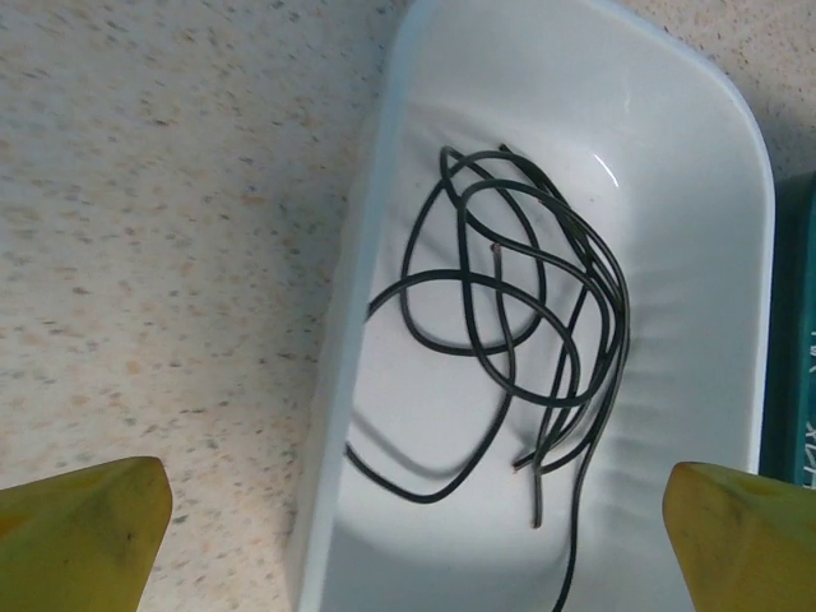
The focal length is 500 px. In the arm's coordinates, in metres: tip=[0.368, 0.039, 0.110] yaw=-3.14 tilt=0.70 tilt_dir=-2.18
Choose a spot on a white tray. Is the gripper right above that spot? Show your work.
White tray: at (714, 153)
Where the gripper would land: (301, 419)
Gap right in the picture ≈ 0.167 m
Gap up in the picture ≈ 0.111 m
Picture right, in the arm's axes = (cos(yaw), sin(yaw)) = (cos(-3.14), sin(-3.14)) = (-1.000, -0.002)
Picture up, in the arm's axes = (-sin(yaw), cos(yaw)) = (0.002, -1.000)
Move = gap right × picture right + gap up × picture up = 0.167 × (-1.000, -0.002) + 0.111 × (0.002, -1.000) = (-0.167, -0.111) m
New position = tip + move = (0.368, 0.039) + (-0.167, -0.111) = (0.201, -0.072) m
Length of the move = √((-0.167)² + (-0.111)²) = 0.201 m
Lined up (within 0.02 m)? 0.201 ≥ 0.02, so no
